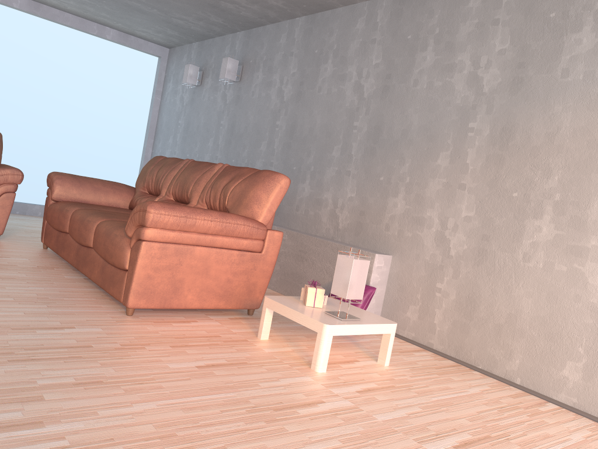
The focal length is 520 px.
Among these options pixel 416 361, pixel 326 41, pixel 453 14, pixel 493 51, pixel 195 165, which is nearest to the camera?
pixel 416 361

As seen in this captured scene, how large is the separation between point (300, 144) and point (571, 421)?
2.99 meters

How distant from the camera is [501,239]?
10.1 ft

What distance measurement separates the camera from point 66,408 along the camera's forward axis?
5.57 ft

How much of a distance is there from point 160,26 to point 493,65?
418 centimetres

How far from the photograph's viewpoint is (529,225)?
2.95 m

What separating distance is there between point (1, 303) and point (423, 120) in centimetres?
281

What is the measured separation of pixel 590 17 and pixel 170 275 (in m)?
2.71

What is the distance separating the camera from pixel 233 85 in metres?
5.62

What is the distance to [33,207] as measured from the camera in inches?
248

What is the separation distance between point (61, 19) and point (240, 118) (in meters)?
2.67

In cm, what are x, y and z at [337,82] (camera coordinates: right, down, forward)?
(32, -119, 433)

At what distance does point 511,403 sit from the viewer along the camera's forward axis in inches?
103

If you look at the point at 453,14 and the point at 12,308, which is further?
the point at 453,14

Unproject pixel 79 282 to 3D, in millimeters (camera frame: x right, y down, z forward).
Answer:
(-1448, 384, 3420)

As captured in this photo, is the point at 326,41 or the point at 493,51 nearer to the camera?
the point at 493,51

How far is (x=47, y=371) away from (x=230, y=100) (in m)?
4.14

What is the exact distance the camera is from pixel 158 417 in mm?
1760

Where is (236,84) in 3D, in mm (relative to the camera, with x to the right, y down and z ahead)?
(-677, -1508, 5584)

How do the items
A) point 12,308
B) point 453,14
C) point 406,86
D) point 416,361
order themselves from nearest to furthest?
point 12,308 < point 416,361 < point 453,14 < point 406,86

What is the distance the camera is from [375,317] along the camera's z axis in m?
2.91

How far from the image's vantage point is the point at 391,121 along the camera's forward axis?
383cm

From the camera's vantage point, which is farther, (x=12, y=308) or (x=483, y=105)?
(x=483, y=105)
